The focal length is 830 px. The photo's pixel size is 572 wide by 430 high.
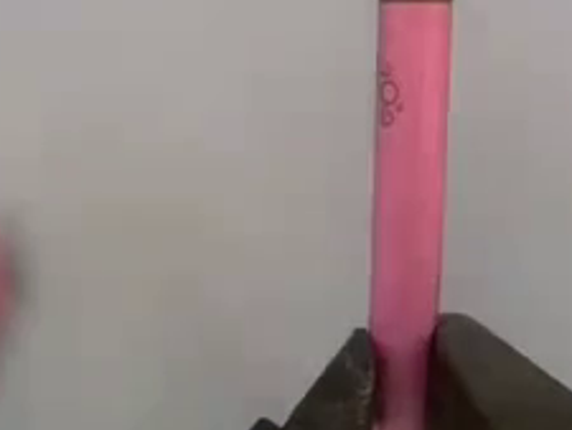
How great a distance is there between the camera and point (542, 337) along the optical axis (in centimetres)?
13.2

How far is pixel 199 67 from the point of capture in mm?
138

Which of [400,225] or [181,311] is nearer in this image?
[400,225]

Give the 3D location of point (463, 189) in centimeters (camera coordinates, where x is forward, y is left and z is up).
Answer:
(13.5, -2.9, 0.4)

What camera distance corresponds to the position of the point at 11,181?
0.443 feet

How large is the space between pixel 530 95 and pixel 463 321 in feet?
0.180

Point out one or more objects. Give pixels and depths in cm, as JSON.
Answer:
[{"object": "magenta crayon", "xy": [410, 128], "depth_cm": 8.8}]

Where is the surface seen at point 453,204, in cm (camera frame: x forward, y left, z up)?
(13.5, -2.7, 0.2)

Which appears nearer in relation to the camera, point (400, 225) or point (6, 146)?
point (400, 225)

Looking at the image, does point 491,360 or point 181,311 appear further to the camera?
point 181,311

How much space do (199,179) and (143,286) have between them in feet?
0.064

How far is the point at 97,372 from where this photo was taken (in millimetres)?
131

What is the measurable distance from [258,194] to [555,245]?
49mm

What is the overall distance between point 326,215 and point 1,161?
0.178 ft

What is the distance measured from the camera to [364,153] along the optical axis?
0.136 m

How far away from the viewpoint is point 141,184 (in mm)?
135

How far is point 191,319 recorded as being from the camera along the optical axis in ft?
0.433

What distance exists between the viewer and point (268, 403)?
13.0 centimetres
